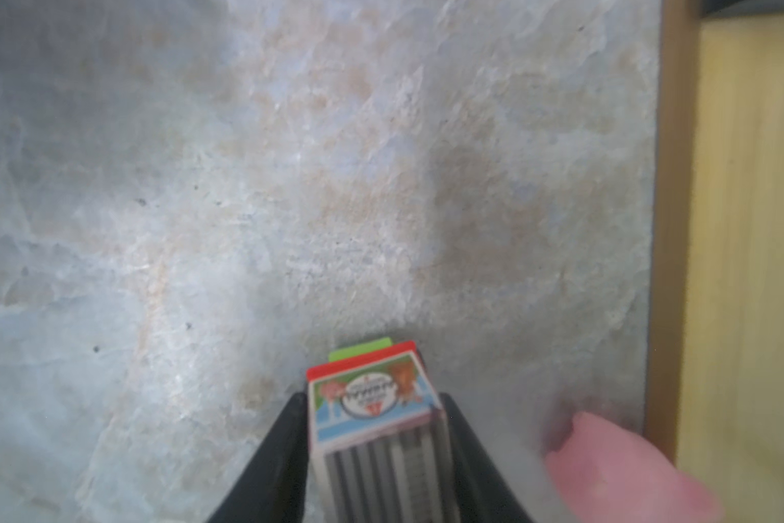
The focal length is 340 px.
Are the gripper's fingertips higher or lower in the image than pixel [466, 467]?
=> higher
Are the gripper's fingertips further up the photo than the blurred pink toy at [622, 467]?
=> yes
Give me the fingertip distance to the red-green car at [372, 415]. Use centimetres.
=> 3.1
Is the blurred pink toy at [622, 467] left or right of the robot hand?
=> right
